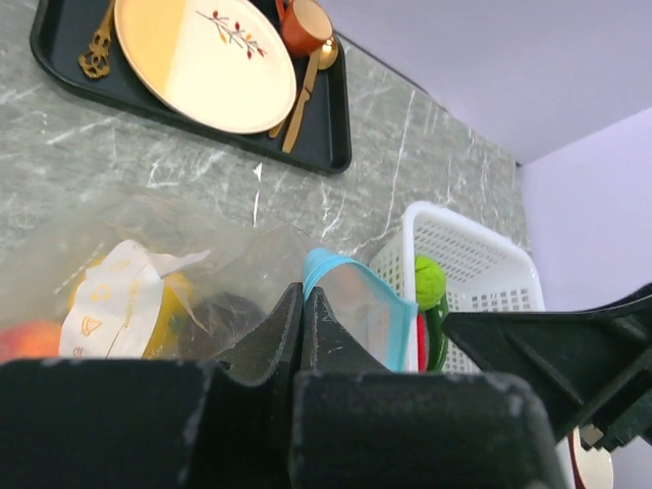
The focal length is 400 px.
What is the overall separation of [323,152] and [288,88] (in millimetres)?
90

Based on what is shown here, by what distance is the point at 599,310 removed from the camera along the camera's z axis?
0.188 meters

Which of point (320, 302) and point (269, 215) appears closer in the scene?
point (320, 302)

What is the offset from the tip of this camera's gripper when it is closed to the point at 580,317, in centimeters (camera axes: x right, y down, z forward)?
(13.1, 1.7, 4.3)

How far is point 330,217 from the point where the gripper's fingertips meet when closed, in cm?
35.0

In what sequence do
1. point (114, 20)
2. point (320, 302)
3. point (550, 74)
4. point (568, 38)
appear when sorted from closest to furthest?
point (320, 302) < point (114, 20) < point (568, 38) < point (550, 74)

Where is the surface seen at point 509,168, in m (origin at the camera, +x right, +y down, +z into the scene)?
(0.395, -0.167, 0.846)

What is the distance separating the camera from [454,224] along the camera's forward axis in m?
0.467

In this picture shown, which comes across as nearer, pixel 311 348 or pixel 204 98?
pixel 311 348

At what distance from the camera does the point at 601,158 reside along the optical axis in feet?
2.516

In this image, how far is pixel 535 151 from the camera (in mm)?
859

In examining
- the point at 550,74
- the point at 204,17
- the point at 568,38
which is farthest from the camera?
the point at 550,74

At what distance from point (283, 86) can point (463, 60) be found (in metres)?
0.346

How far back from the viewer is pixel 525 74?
678 mm

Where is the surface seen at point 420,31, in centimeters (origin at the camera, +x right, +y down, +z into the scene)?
(14.9, -33.7, 61.6)

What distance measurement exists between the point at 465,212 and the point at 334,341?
2.123 ft

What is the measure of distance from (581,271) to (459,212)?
28.8cm

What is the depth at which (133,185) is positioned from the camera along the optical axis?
362 mm

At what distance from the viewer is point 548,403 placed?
195 mm

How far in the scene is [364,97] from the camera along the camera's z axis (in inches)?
24.05

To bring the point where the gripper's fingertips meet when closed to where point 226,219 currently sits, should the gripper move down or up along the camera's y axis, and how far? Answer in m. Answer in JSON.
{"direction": "up", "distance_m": 0.046}

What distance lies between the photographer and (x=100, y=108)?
1.195ft

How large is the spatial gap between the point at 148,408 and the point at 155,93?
421mm

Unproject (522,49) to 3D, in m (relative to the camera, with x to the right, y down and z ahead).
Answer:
(0.316, -0.316, 0.631)

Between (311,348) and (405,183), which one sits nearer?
(311,348)

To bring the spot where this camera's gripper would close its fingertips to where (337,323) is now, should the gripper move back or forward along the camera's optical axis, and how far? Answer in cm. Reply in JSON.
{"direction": "back", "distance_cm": 4.4}

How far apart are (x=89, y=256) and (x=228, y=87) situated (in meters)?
0.243
